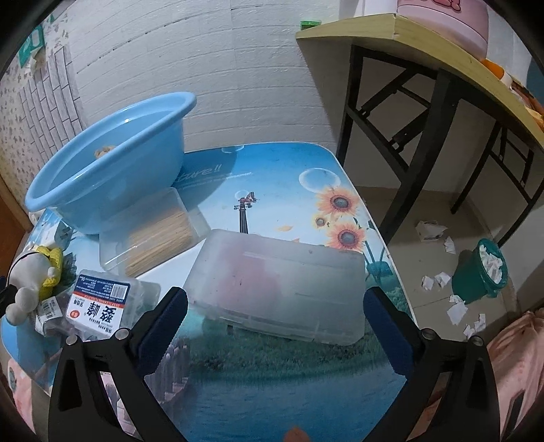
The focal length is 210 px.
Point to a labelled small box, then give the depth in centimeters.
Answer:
(102, 299), 11.0 centimeters

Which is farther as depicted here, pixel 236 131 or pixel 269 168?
pixel 236 131

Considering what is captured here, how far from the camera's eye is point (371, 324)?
0.285 ft

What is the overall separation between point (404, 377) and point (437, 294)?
0.814 meters

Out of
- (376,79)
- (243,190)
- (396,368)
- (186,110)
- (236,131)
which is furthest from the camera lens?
(236,131)

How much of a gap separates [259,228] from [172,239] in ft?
0.252

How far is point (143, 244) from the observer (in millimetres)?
151

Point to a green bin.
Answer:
[479, 272]

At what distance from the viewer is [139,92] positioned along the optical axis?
0.524 m

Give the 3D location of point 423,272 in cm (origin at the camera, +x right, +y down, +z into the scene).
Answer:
(63.5, 18.2, 70.2)

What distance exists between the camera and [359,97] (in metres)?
0.537

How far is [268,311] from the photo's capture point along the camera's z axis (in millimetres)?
110

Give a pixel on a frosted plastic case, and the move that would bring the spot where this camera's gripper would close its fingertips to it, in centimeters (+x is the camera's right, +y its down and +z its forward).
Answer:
(282,286), offset (0.4, -0.3, -1.0)

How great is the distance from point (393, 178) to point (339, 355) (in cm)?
98.8

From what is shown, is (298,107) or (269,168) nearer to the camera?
(269,168)

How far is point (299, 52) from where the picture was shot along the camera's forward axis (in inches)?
18.79

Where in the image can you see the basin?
[102,170]

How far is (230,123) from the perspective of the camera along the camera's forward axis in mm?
680

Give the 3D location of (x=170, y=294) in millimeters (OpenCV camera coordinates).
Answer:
(-51, 32, 91)

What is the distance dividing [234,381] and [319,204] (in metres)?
0.172

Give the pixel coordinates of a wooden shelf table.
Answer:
(442,68)

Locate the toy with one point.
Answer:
(34, 272)

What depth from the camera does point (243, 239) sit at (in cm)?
13.9
